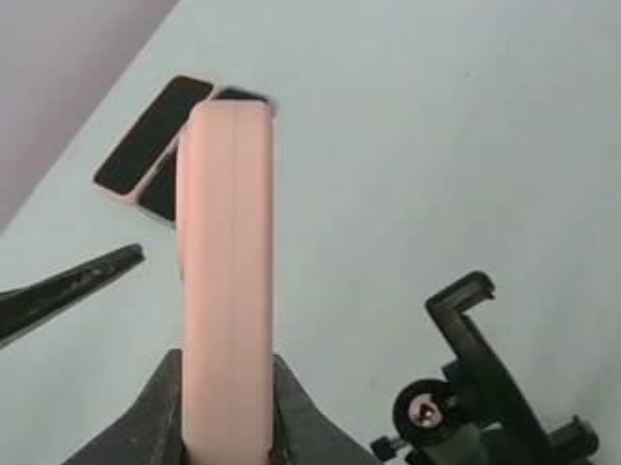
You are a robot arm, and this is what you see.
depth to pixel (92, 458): 0.09 m
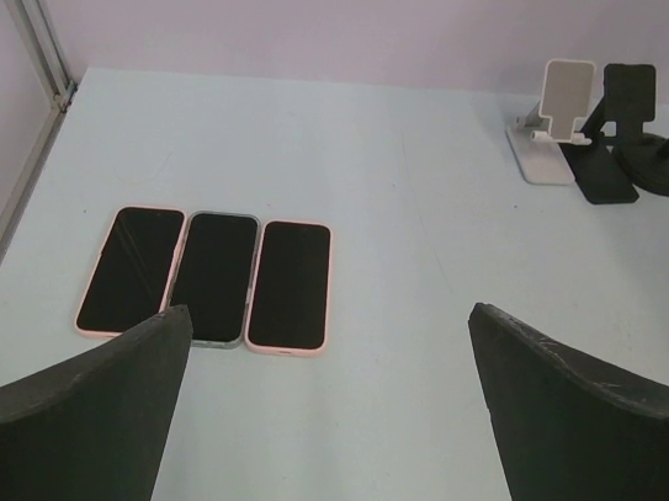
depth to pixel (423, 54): 0.66 m
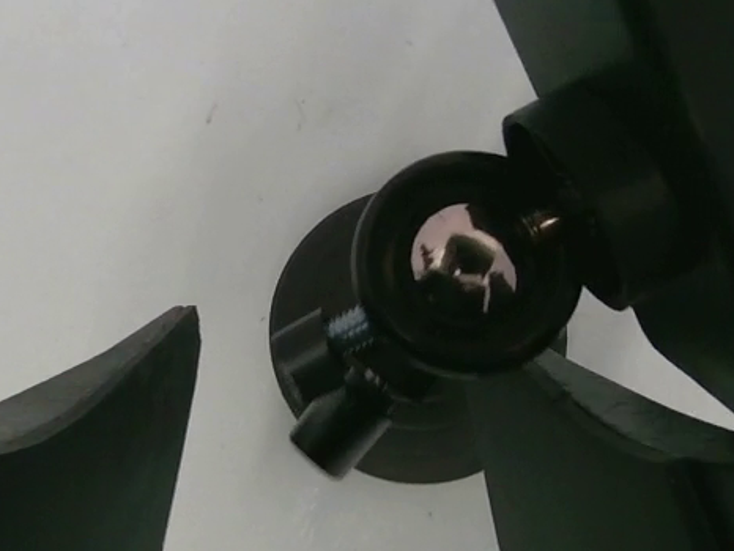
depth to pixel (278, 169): 0.26 m
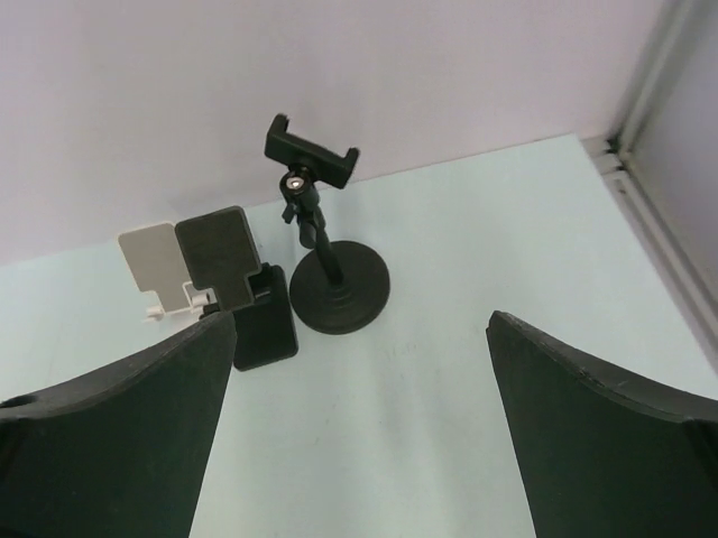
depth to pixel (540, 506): 0.11 m
